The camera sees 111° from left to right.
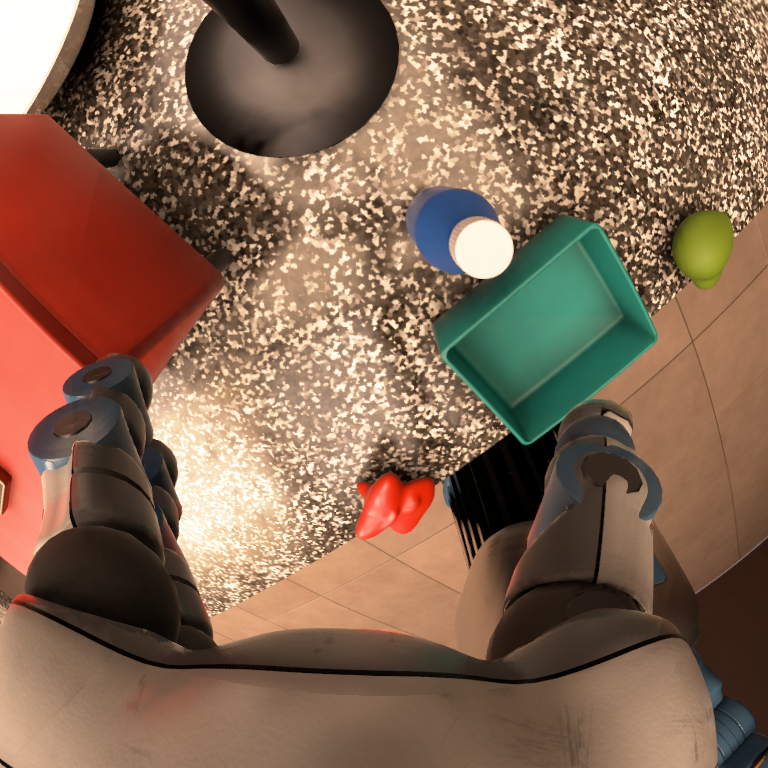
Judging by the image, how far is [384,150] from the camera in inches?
10.71

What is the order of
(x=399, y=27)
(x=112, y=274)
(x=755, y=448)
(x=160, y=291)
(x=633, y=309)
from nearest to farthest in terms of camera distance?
(x=112, y=274)
(x=160, y=291)
(x=399, y=27)
(x=633, y=309)
(x=755, y=448)

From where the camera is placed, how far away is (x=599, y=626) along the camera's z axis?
38 mm

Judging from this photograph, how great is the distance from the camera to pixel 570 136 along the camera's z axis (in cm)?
26.2

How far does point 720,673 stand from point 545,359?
13.945 ft

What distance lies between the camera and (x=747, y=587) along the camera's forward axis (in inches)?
90.52

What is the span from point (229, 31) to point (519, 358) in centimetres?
37.8

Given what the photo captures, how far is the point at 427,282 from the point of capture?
327 millimetres

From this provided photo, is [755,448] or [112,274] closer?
[112,274]

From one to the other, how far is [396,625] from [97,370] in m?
2.824

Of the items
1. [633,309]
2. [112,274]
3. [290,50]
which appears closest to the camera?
[112,274]

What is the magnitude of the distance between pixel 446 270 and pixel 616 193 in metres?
0.200

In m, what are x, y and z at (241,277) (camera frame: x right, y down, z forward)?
(-0.123, -0.092, 0.319)

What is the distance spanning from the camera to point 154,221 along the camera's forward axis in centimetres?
19.7

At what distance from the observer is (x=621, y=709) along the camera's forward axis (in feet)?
0.086

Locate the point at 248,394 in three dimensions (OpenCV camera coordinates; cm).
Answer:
(-13.4, 1.0, 37.7)

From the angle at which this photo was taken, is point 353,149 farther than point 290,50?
Yes

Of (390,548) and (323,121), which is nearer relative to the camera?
(323,121)

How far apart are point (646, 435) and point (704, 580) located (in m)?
2.616

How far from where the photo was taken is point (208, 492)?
0.444m

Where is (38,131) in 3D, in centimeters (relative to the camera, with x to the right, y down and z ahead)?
(-21.1, -15.4, 14.1)

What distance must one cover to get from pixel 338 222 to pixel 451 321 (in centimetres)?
12.2

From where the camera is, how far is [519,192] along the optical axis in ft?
0.947
